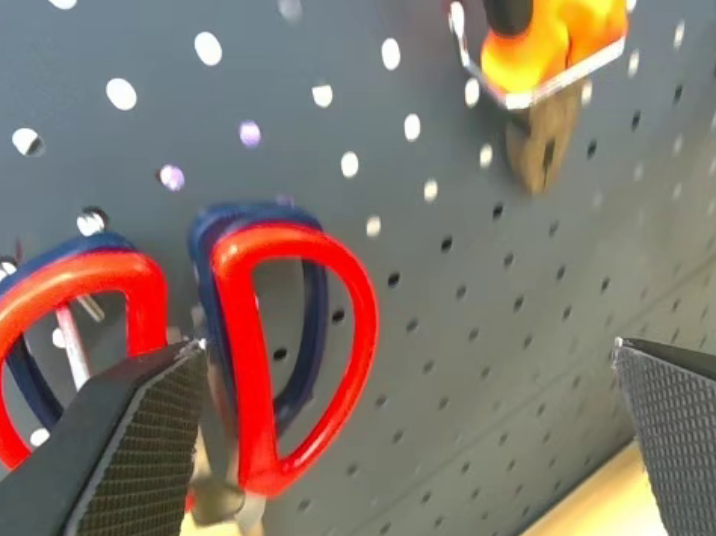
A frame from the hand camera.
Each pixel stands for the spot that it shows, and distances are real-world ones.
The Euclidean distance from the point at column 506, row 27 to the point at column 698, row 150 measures 155 mm.
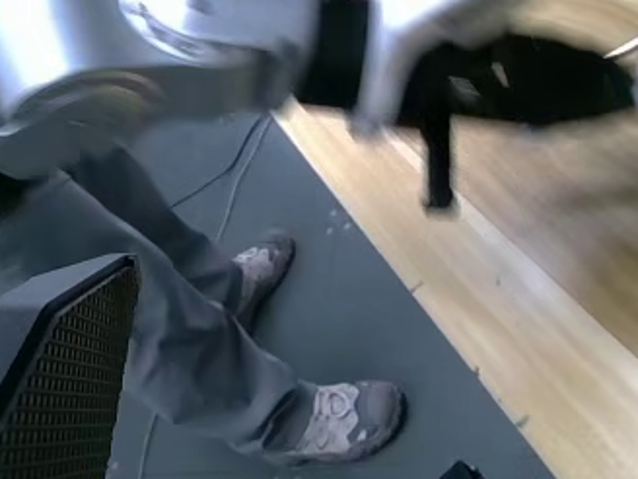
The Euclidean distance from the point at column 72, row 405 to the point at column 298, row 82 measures 211 mm.
